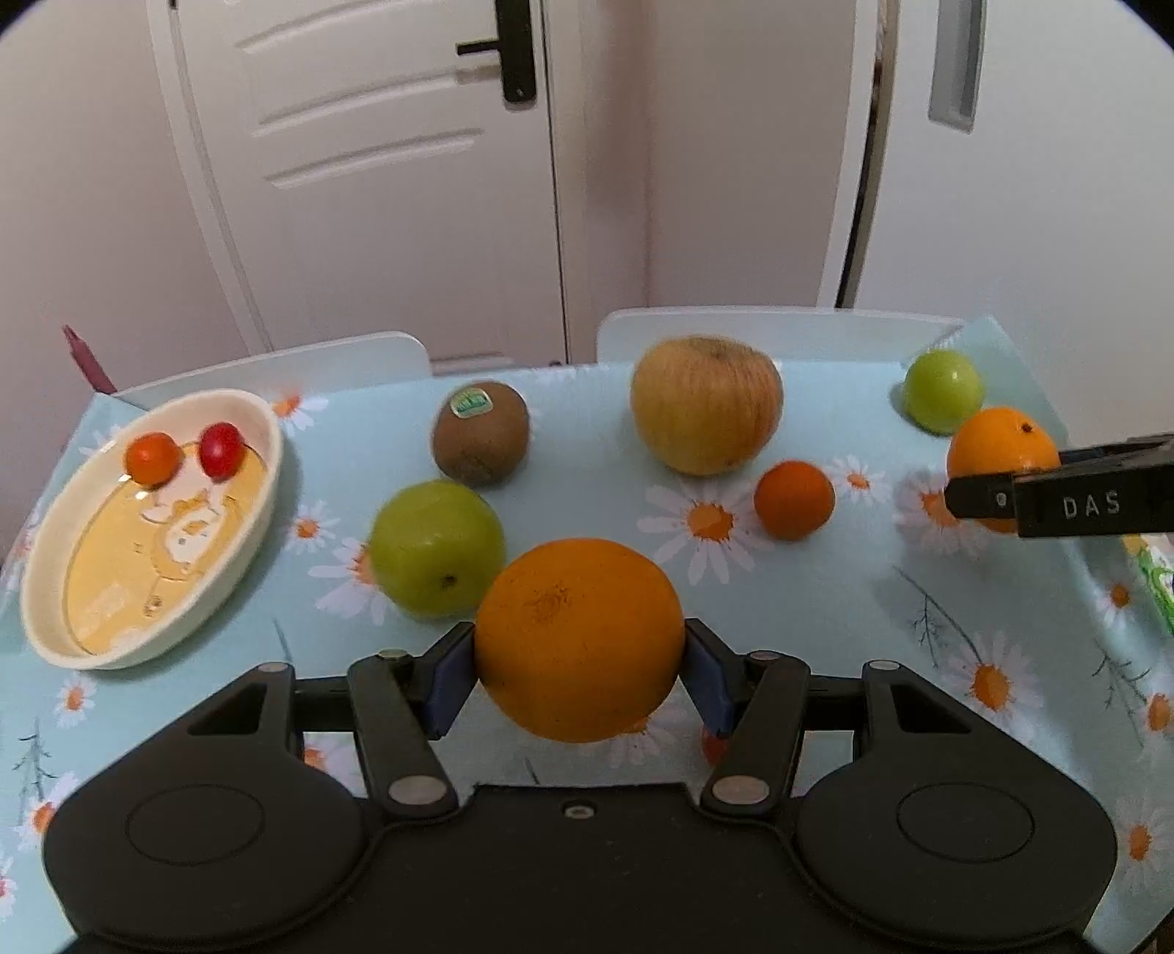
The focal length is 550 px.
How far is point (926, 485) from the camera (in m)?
0.264
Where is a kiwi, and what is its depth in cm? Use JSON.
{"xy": [483, 422], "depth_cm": 25.4}
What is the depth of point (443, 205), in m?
1.016
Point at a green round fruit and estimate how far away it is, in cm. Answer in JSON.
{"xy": [943, 392], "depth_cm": 26.8}
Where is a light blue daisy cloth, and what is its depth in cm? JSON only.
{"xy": [1017, 664], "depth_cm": 18.8}
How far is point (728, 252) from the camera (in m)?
0.591
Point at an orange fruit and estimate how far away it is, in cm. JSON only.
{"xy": [580, 627], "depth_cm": 12.4}
